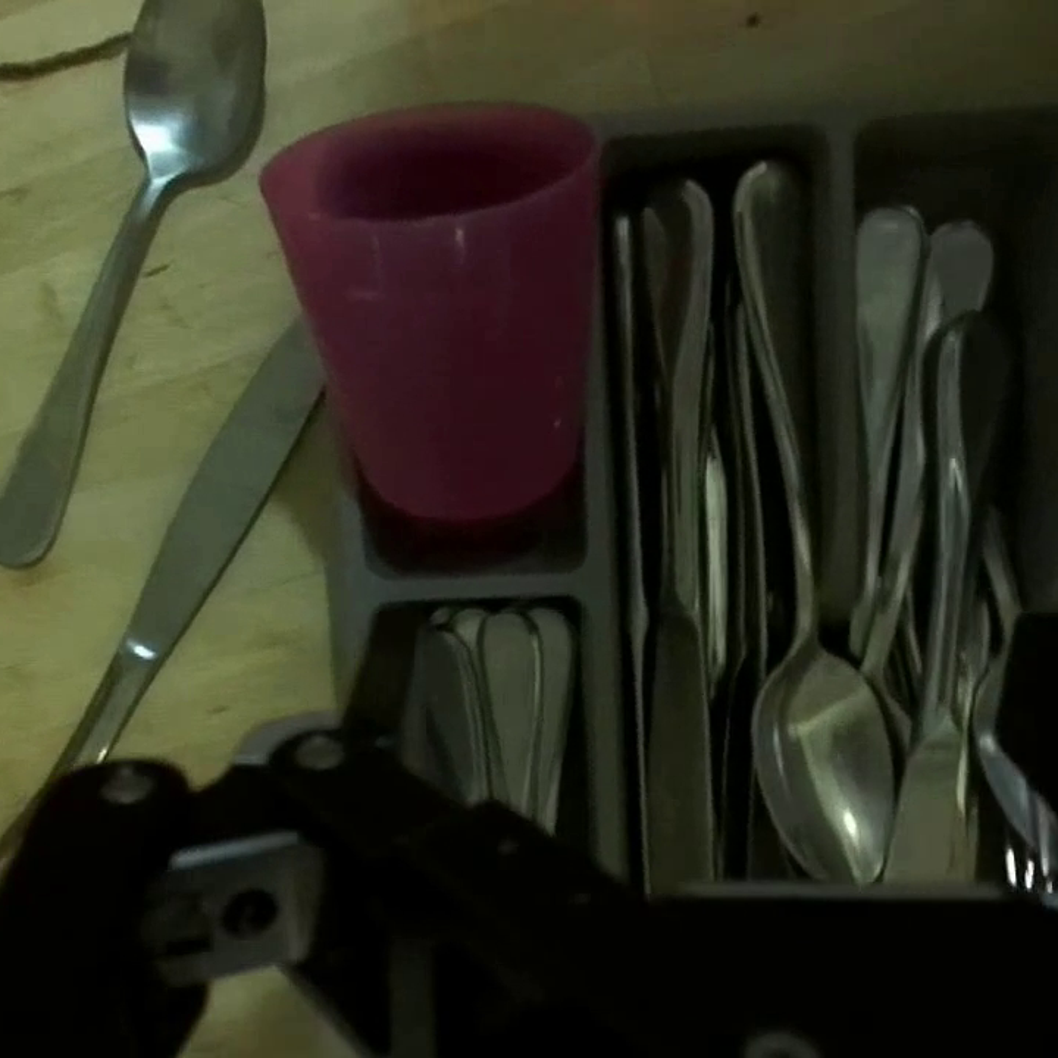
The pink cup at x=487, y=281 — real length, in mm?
I make the pink cup at x=487, y=281 about 102 mm.

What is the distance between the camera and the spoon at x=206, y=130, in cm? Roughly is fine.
About 31 cm.

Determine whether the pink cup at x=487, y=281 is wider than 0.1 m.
no

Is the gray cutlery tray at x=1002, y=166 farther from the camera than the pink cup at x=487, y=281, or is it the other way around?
It would be the gray cutlery tray.

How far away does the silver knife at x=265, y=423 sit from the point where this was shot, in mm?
Close to 324 mm.

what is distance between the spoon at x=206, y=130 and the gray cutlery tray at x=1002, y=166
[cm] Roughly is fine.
Somewhere around 22 cm.

